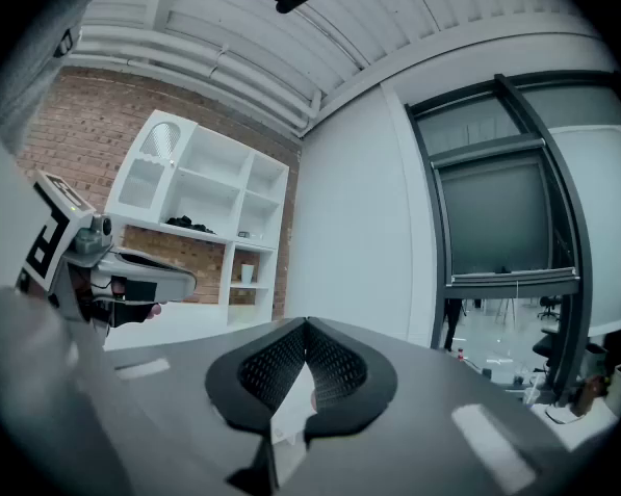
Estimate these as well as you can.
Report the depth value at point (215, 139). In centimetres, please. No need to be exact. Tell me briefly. Seen from the camera, point (215, 139) lies at a depth of 83 centimetres.
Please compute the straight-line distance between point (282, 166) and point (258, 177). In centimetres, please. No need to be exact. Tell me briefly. The vector from point (282, 166) to point (258, 177) has a length of 25 centimetres.
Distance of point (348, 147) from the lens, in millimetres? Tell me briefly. Point (348, 147) lies at roughly 1130 millimetres from the camera.
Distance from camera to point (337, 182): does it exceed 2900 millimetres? no
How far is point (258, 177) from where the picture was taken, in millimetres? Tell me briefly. Point (258, 177) lies at roughly 1218 millimetres from the camera.
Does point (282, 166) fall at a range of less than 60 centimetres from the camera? no
